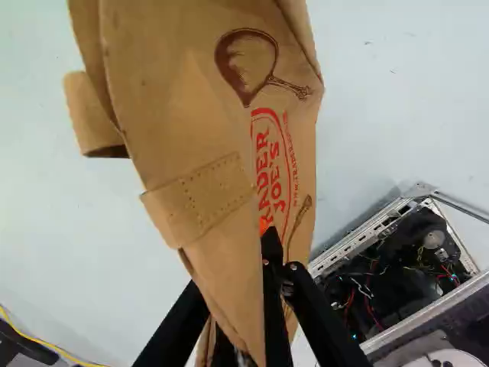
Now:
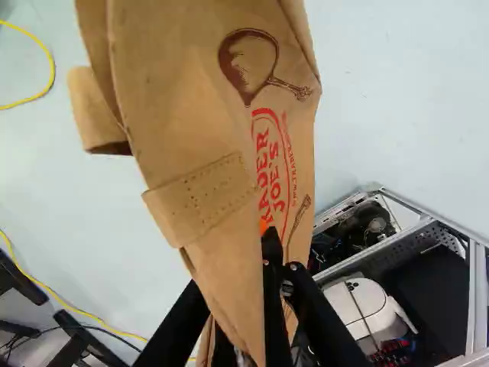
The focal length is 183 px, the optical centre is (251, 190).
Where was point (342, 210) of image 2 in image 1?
[383, 224]
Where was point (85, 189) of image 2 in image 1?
[65, 242]
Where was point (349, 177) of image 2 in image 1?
[384, 178]
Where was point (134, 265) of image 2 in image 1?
[141, 313]
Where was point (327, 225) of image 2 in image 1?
[365, 245]
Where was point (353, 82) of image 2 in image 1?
[378, 54]
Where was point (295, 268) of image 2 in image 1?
on the gripper
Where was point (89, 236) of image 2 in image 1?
[83, 290]
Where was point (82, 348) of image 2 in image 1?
out of view
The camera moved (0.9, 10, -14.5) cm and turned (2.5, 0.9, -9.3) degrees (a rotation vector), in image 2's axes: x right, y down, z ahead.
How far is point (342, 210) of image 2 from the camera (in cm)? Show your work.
Match in image 1: (383, 224)
Lens distortion: small
With the camera's turn undone = (383, 224) rotated by (-2.5, -0.9, 9.3) degrees = (372, 253)
Disparity in y = 253 - 210 = 43 px
Pixels from centre = 253 - 190 = 63 px
Depth = (focal length * move down - pixels from centre * move ahead) / disparity = (183 * 10 - 63 * (-14.5)) / 43 = (1830 - (-913.5)) / 43 = 2743.5 / 43 = 63.8 cm
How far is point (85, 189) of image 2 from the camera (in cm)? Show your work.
Match in image 1: (65, 242)
Lens distortion: too large to triangulate
Estimated depth ~ 74.7 cm
